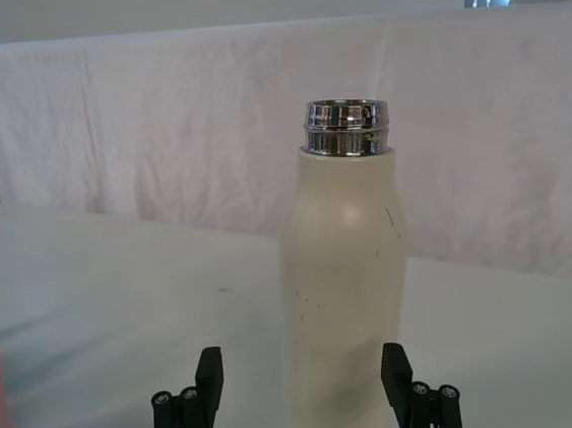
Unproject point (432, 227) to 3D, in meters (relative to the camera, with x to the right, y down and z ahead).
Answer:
(0.213, 0.020, 0.580)

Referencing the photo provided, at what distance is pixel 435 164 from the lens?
0.550m

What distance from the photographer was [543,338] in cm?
36.8

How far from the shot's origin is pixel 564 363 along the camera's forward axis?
13.13 inches

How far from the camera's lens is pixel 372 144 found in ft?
0.618

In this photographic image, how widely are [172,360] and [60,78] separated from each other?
0.644 meters

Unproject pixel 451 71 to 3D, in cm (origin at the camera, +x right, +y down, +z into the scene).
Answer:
(20.9, -18.1, 50.9)

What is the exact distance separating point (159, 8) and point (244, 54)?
32.7 cm

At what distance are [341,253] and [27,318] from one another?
15.53 inches

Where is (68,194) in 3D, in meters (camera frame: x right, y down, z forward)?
(-0.461, -0.042, 0.847)

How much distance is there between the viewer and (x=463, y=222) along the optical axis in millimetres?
561

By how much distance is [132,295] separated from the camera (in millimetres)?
468

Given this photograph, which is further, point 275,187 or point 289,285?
point 275,187

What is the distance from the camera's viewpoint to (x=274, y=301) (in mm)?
447

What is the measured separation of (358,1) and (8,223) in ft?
2.416

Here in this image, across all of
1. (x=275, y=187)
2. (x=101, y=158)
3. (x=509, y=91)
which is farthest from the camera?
(x=101, y=158)

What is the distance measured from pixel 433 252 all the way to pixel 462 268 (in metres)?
0.082

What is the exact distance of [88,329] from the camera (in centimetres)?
40.4

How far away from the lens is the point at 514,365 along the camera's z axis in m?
0.333

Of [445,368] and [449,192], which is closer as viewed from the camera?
[445,368]

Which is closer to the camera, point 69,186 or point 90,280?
point 90,280

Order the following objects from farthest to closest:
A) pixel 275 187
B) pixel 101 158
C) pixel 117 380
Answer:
pixel 101 158 → pixel 275 187 → pixel 117 380

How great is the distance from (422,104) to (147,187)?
1.652ft
